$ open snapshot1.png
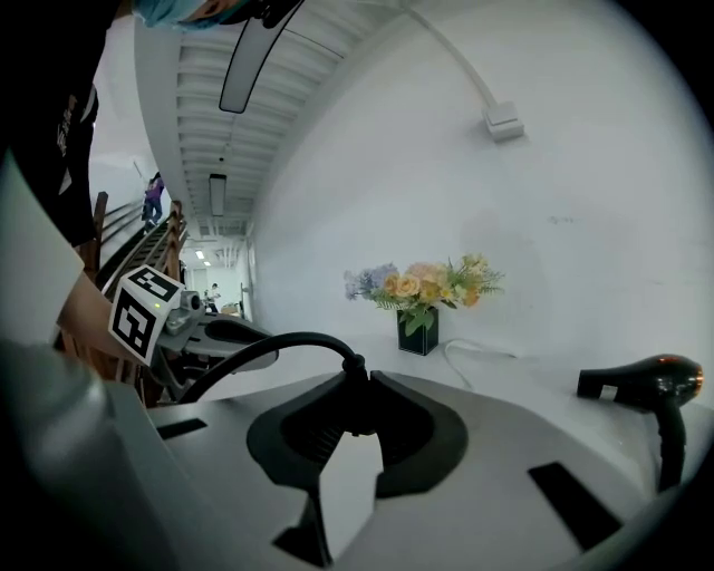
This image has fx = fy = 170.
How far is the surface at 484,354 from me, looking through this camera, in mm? 368 mm
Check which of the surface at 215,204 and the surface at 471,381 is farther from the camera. The surface at 215,204
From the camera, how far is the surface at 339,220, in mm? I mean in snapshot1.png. 804 mm
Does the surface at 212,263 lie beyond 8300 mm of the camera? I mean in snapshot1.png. Nope
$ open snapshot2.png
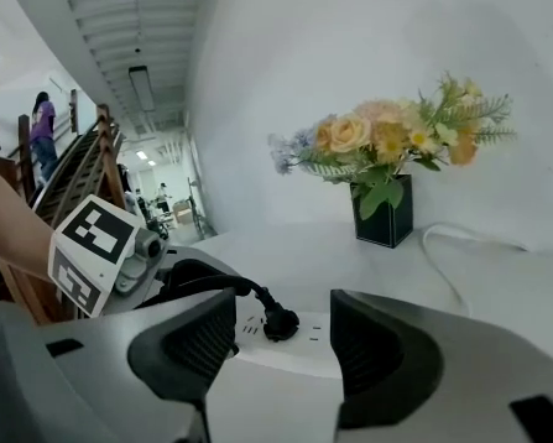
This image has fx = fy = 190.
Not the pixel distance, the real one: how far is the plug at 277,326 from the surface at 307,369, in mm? 50 mm
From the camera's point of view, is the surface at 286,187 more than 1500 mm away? Nope
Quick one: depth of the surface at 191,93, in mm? 2151 mm
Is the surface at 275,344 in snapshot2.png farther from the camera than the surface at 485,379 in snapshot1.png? Nope
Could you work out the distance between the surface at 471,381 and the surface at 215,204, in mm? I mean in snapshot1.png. 3510 mm
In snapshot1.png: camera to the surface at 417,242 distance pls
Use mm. 510 mm
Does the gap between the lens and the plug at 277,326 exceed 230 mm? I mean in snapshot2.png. Nope
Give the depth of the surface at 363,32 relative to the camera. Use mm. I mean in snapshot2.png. 261 mm
